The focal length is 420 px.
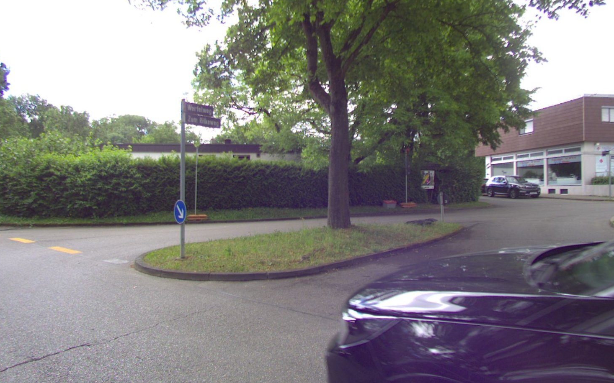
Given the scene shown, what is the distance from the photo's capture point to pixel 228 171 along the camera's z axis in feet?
61.5

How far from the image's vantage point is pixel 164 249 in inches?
349

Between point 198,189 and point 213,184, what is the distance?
731 mm

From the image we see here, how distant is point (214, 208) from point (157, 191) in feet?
8.56

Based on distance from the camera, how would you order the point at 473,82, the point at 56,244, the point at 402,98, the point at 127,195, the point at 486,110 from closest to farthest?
the point at 56,244
the point at 473,82
the point at 402,98
the point at 127,195
the point at 486,110

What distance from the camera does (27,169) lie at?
16748mm

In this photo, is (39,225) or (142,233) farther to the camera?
(39,225)

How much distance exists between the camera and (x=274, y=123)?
91.5ft

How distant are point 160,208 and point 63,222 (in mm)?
3752

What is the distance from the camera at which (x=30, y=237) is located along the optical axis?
12459 millimetres

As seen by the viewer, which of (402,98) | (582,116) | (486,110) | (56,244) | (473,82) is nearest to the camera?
(56,244)

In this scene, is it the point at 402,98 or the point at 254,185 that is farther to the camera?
the point at 254,185

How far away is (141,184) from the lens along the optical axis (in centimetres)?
1726

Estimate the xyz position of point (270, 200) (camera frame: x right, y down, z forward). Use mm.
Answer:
(-1760, 382, 19857)

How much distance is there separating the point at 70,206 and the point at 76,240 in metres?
5.86

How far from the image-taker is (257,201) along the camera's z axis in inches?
774

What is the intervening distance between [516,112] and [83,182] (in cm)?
2625

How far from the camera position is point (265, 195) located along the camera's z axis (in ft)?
64.8

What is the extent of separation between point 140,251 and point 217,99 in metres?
20.0

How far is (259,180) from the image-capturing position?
767 inches

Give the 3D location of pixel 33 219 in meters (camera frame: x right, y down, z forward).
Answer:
(-11.16, 1.12, 16.59)

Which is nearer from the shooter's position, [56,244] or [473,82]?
[56,244]

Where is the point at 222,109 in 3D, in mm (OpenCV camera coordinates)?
(-5211, -4887, 25185)
